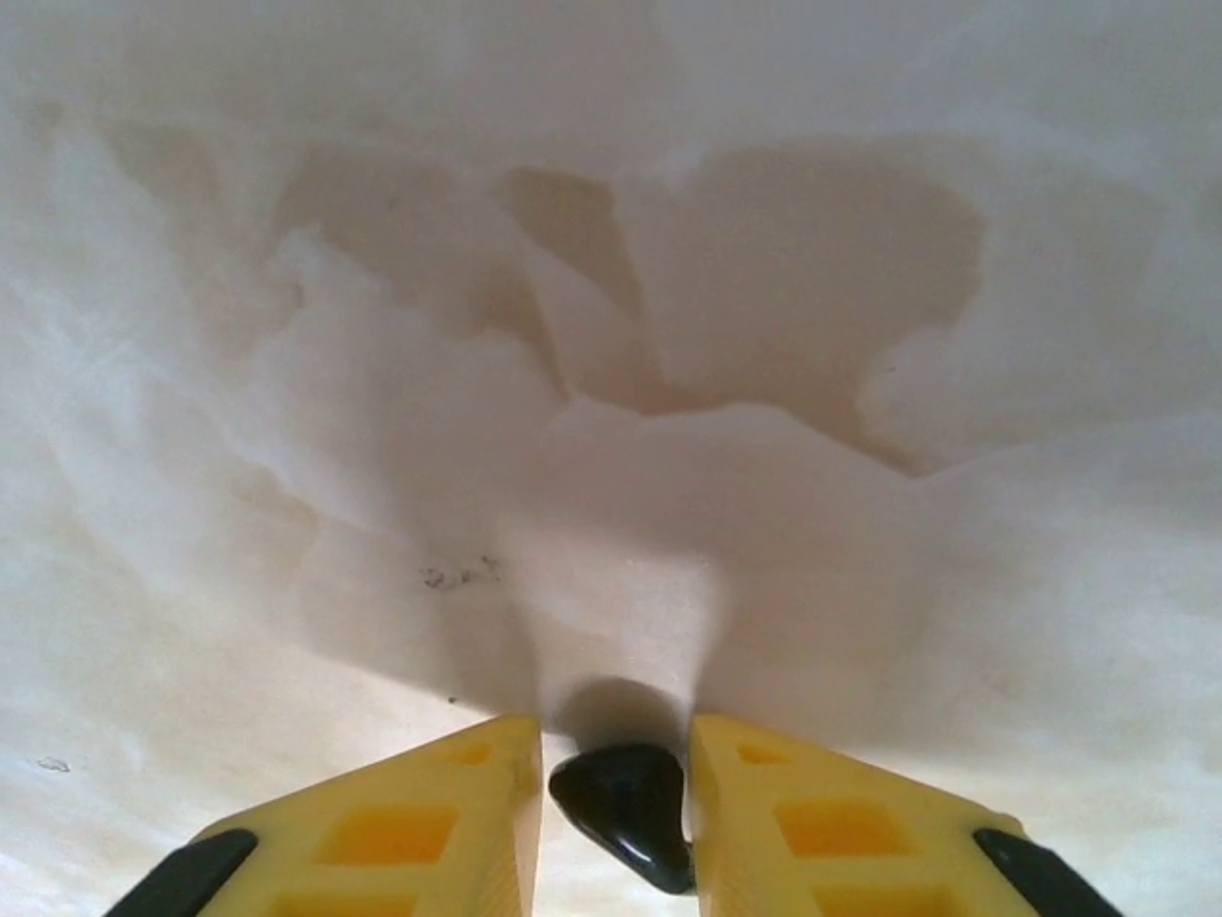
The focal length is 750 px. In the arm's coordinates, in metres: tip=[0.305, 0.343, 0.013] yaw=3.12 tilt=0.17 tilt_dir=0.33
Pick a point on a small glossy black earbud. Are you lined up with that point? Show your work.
Small glossy black earbud: at (623, 803)
Where the gripper would land: (616, 750)
Error right in the image ≈ 0.002 m
Error up in the image ≈ -0.002 m
Image right, in the arm's axes = (cos(yaw), sin(yaw)) = (cos(3.12), sin(3.12)) = (-1.000, 0.022)
Image up, in the arm's axes = (-sin(yaw), cos(yaw)) = (-0.022, -1.000)
Move = error right · image right + error up · image up = 0.002 · (-1.000, 0.022) + (-0.002) · (-0.022, -1.000) = (-0.002, 0.002) m
Goal = tip + move = (0.305, 0.343) + (-0.002, 0.002) = (0.303, 0.345) m
Length of the move = √((-0.002)² + 0.002²) = 0.003 m
Lined up (within 0.02 m)? 0.003 < 0.02, so yes
